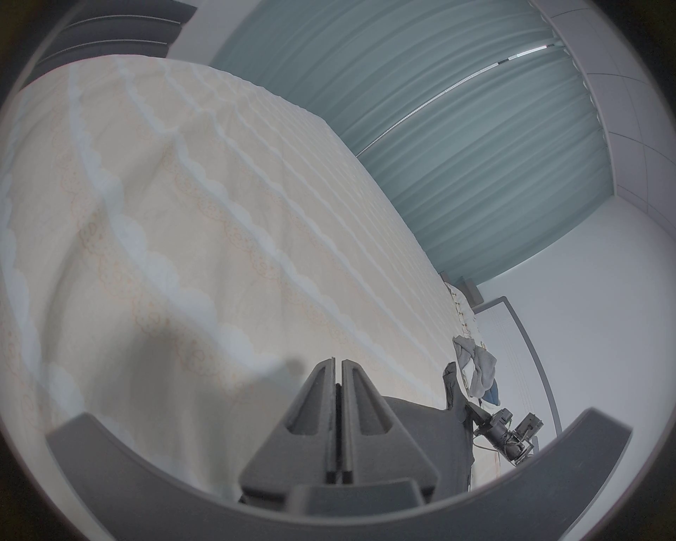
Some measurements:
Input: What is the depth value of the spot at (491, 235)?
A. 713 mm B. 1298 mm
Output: B
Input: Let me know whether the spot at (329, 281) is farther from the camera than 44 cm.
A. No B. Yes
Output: A
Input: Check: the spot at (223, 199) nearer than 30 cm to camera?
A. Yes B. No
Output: A
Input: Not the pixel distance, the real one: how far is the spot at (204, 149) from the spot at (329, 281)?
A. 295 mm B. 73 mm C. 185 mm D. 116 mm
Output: C
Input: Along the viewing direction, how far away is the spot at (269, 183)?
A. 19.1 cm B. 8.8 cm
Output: A
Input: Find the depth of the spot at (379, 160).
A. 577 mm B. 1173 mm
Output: B
